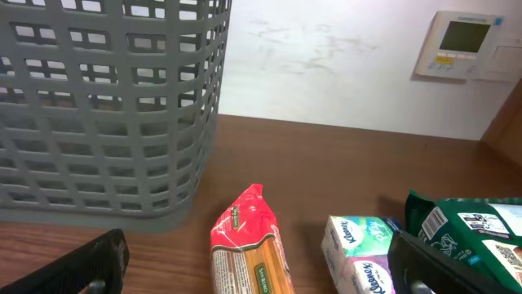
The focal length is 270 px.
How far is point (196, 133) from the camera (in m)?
0.244
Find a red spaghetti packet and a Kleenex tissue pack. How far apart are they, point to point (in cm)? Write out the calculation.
Red spaghetti packet: at (254, 244), depth ≈ 24.9 cm
Kleenex tissue pack: at (358, 253), depth ≈ 23.2 cm
Gap across the image ≈ 9.3 cm
Depth gap = 24.9 - 23.2 = 1.7 cm
Total distance = √(gap across the image² + depth gap²) = √(9.3² + 1.7²) = 9.5 cm
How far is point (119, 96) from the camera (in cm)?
18.8
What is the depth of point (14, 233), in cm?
27.8
